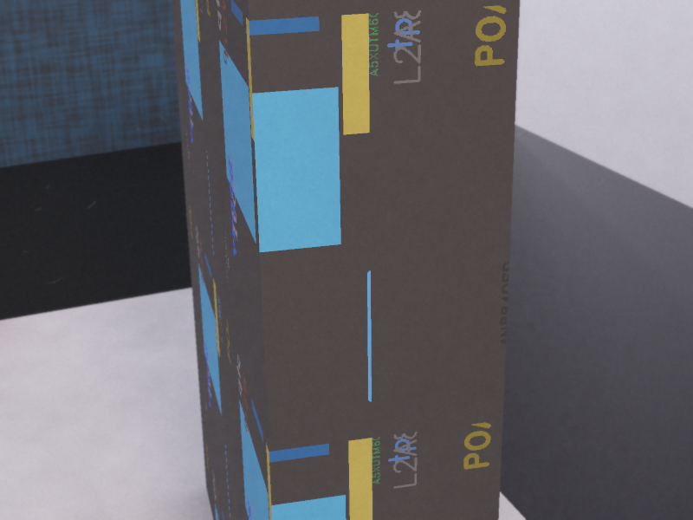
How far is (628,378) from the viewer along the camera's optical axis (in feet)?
1.91

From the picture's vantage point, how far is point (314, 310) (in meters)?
0.27

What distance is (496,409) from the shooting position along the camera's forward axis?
0.29 m

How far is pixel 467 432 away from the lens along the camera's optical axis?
287 mm

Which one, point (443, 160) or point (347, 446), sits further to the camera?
point (347, 446)

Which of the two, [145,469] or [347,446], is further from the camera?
[145,469]

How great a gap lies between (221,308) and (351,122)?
0.12 m

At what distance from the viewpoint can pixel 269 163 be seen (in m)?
0.25

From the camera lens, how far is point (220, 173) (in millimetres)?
318

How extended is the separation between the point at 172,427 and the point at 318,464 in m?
0.27

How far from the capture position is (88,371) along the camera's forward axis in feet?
1.95

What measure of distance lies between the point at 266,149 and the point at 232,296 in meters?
0.08

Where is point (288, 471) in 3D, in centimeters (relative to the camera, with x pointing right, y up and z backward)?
(-1.4, -4.9, -27.9)

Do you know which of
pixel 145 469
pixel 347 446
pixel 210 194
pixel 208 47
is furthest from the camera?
pixel 145 469

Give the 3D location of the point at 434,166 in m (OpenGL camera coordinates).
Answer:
(0.019, 0.020, -0.258)

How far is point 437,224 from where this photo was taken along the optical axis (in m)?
0.26

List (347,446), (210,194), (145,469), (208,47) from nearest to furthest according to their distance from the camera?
1. (347,446)
2. (208,47)
3. (210,194)
4. (145,469)

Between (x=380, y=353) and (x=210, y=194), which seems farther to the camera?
(x=210, y=194)

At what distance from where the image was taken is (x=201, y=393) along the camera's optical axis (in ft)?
1.54

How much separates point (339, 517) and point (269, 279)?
6.6 cm

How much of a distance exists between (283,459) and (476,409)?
1.87 inches

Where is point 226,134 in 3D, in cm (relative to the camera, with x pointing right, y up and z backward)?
(-3.0, 3.1, -29.5)
